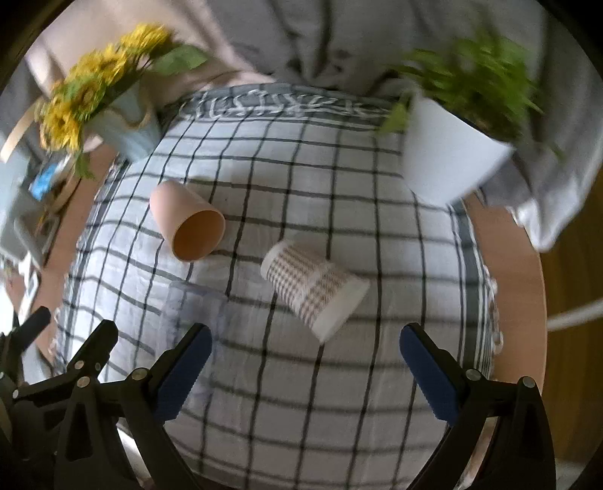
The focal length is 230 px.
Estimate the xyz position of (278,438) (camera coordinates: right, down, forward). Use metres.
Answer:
(-0.029, 0.198, 0.199)

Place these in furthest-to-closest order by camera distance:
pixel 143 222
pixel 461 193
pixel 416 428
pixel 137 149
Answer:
1. pixel 137 149
2. pixel 143 222
3. pixel 461 193
4. pixel 416 428

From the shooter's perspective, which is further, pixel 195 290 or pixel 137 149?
pixel 137 149

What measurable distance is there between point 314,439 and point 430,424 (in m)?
0.139

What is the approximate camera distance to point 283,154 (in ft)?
1.105

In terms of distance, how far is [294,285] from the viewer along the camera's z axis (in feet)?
0.681

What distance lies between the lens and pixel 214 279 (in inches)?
10.50

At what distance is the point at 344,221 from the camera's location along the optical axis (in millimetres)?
291

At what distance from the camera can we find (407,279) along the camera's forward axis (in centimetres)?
26.1

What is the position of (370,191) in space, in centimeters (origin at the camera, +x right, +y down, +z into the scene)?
(9.2, -9.4, 30.7)

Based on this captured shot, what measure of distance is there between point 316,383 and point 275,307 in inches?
3.80

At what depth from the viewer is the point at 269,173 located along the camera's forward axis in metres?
0.323

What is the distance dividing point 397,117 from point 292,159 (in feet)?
0.574

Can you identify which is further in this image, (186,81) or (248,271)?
(186,81)

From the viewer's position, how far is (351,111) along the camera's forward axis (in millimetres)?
356

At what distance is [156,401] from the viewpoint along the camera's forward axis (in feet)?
0.186

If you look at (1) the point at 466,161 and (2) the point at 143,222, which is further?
(2) the point at 143,222

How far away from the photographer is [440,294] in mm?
252

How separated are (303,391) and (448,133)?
1.033ft

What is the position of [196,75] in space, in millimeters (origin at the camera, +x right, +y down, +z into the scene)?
(-218, -371, 321)

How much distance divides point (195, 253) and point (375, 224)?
23.2cm

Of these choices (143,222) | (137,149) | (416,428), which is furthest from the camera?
(137,149)

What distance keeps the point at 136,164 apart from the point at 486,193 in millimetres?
665
